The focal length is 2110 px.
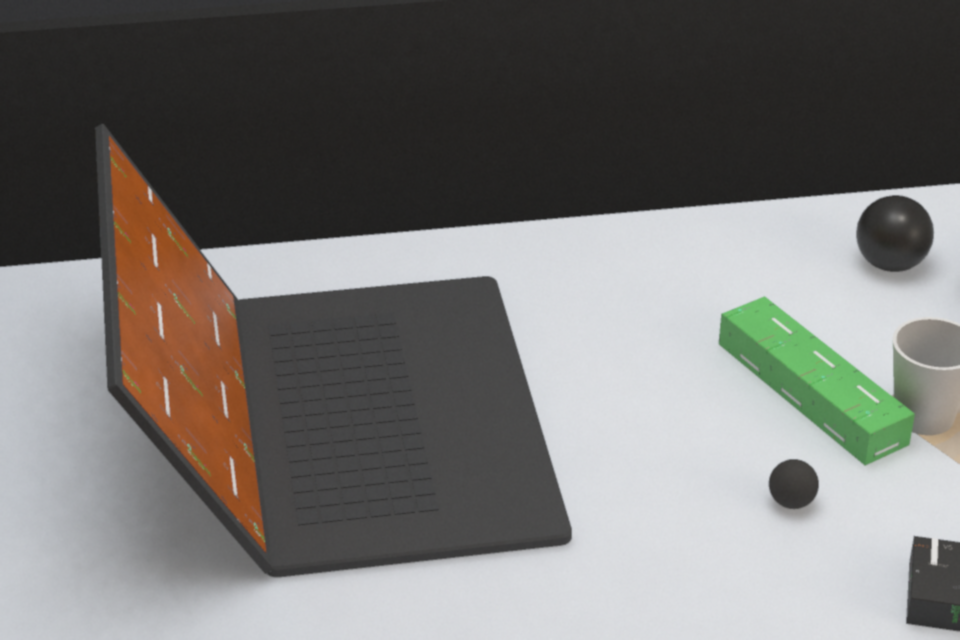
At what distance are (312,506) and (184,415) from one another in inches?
5.55

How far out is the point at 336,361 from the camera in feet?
5.932

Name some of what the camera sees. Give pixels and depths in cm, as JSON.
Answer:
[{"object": "box", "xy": [816, 380], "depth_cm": 175.6}, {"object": "laptop", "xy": [323, 401], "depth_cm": 176.6}]

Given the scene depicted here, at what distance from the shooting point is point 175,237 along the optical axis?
5.871ft

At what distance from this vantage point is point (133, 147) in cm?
213.2

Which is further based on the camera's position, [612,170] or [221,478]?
[612,170]

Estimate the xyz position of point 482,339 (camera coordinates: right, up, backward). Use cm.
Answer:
(0.2, -1.7, -183.6)

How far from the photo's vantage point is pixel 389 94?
7.033 feet

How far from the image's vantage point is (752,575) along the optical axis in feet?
5.311

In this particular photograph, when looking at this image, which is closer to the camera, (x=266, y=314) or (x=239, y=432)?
(x=239, y=432)

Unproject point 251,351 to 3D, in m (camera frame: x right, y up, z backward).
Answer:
(-0.197, -0.027, -1.820)

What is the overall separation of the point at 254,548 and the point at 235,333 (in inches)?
11.18

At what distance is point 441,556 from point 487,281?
356 mm

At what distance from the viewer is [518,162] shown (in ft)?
7.279

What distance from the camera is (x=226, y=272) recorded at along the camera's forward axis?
1.935m

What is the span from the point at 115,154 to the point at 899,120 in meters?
0.921

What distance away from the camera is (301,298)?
1.883 m

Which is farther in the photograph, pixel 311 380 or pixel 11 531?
pixel 311 380
